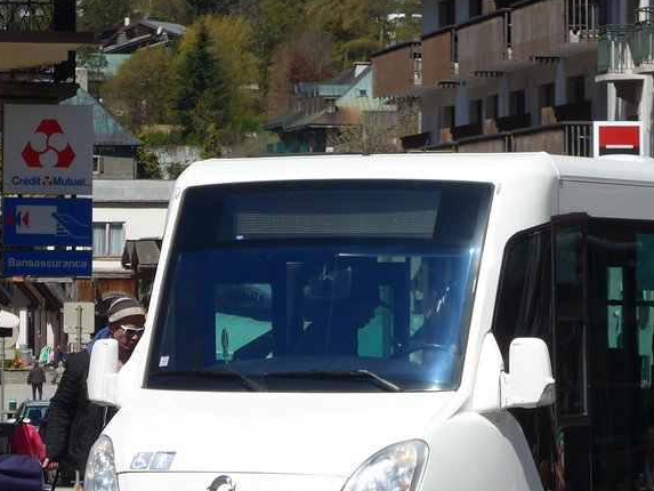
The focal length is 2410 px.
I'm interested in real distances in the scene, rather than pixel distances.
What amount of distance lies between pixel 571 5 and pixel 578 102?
2993mm

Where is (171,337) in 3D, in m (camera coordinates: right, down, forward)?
(-0.74, 0.44, 11.45)

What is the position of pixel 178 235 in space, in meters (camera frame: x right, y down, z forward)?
(-0.72, -0.05, 11.71)

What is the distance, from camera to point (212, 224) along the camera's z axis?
11.6 meters

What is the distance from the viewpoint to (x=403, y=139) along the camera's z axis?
76957 millimetres

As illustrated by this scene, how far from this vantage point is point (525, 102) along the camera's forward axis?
65880mm

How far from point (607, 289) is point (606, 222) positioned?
1.12 feet

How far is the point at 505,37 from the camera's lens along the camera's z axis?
63082mm

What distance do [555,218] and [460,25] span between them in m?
55.5

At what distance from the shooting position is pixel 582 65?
61369 mm

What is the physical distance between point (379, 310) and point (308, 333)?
0.35 metres

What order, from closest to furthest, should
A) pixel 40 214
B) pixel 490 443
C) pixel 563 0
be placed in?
pixel 490 443, pixel 40 214, pixel 563 0

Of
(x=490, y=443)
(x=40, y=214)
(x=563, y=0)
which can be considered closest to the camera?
(x=490, y=443)

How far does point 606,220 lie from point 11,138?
1773 centimetres

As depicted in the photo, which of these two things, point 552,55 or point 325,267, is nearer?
point 325,267

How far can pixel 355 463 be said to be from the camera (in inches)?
407

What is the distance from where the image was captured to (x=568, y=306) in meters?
11.6

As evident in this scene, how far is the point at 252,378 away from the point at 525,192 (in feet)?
5.15

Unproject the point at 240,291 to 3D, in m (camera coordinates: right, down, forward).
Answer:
(-0.41, 0.22, 11.37)

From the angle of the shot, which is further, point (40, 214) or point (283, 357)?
point (40, 214)

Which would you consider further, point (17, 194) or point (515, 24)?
point (515, 24)

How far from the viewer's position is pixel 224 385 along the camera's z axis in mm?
11080

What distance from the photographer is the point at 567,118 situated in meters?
61.6
